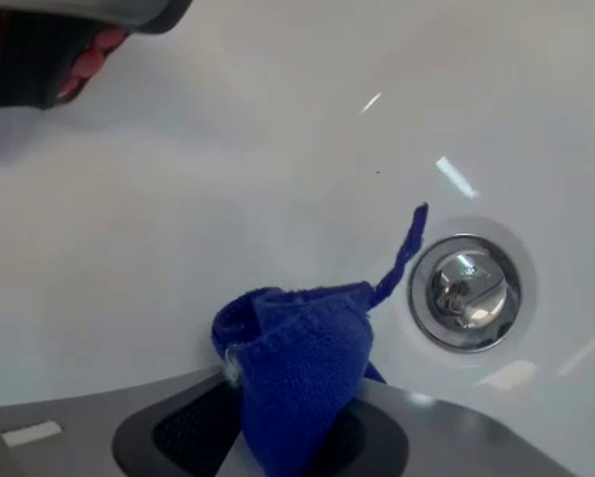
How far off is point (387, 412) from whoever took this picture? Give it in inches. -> Looks like 2 inches.
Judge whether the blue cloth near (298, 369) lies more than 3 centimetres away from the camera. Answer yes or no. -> Yes.
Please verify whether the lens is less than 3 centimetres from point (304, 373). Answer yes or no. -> No.
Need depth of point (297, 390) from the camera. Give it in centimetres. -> Its depth is about 6 centimetres.
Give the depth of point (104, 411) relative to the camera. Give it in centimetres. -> The depth is 4 centimetres.
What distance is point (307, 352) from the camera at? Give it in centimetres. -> Somewhere near 6 centimetres.
